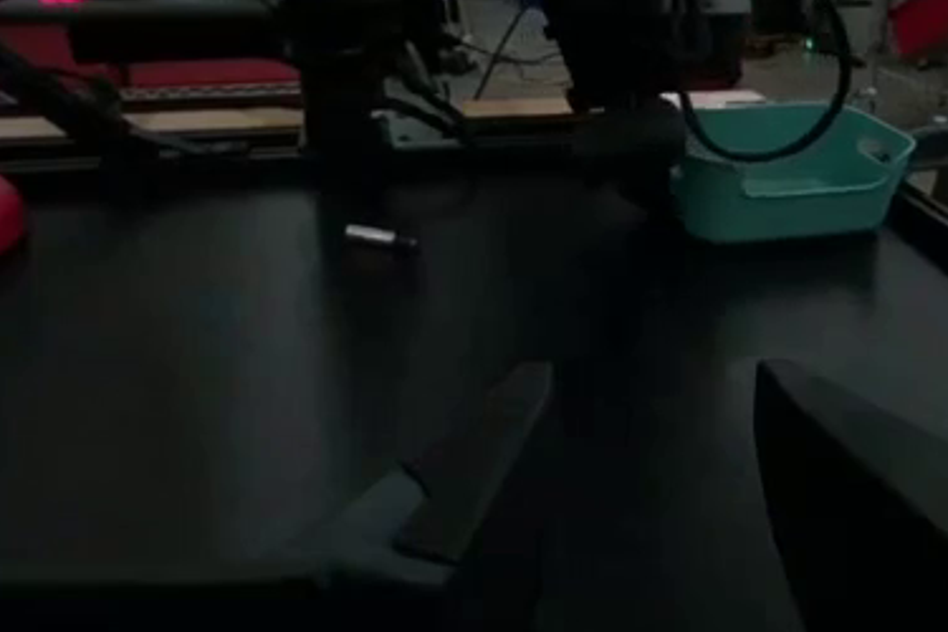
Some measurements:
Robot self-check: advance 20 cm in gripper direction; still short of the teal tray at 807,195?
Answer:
Yes
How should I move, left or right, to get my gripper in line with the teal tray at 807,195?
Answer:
right
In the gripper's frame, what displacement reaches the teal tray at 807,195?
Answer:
13.2 cm right; 8.9 cm down; 38.2 cm forward
